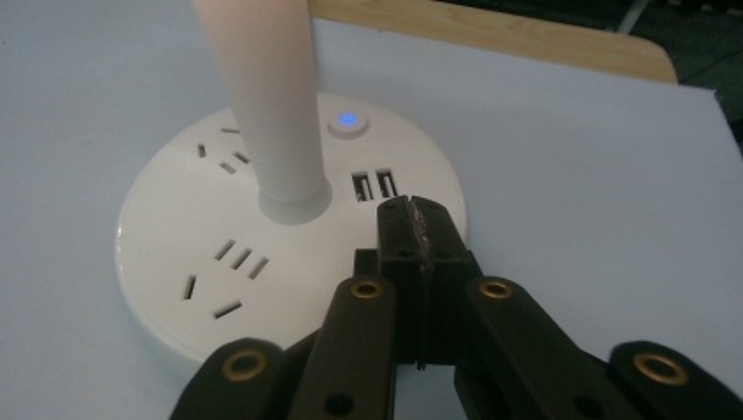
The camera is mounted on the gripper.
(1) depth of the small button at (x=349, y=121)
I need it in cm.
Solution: 15.0 centimeters
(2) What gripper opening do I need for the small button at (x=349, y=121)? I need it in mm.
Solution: 14 millimeters
